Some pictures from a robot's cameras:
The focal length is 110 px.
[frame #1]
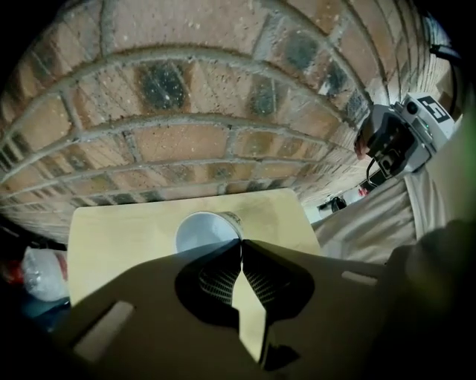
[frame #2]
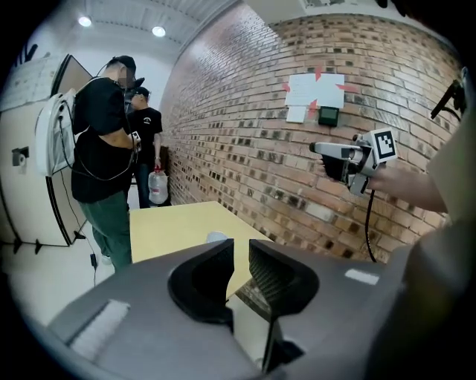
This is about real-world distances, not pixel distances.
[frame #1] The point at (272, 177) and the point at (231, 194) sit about 10cm from each other.
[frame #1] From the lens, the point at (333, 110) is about 12cm away.
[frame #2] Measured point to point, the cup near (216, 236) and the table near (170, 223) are 29cm apart.
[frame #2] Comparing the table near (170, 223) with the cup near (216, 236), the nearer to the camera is the cup.
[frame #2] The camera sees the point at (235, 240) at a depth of 53cm.
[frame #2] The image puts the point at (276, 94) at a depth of 54cm.
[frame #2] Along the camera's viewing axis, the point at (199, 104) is 114cm out.
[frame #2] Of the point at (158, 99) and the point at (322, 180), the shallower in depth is the point at (322, 180).
